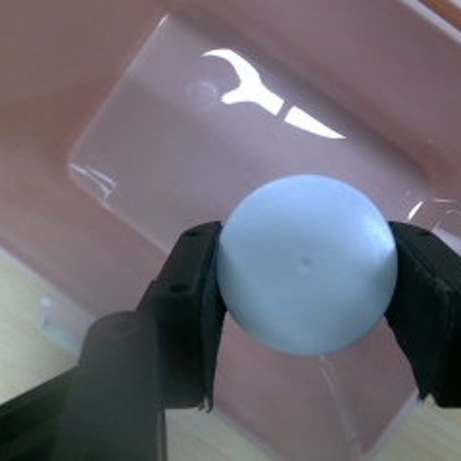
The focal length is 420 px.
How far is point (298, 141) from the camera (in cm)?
26.8
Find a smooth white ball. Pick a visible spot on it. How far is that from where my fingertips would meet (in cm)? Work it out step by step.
Where the fingertips would meet: pixel (299, 262), depth ≈ 11.2 cm
Smooth white ball: pixel (308, 250), depth ≈ 9.2 cm
Forward = object depth - fingertip depth = 9.2 - 11.2 = -2.0 cm
Right of the fingertips ≈ 0.0 cm
Down from the fingertips ≈ -0.4 cm
Straight-line distance = sqrt(forward^2 + right^2 + down^2) = sqrt((-2.0)^2 + 0.0^2 + (-0.4)^2) = 2.0 cm
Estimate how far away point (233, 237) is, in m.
0.09
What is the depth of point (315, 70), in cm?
26.2
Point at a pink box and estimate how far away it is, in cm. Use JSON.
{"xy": [87, 120], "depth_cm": 26.8}
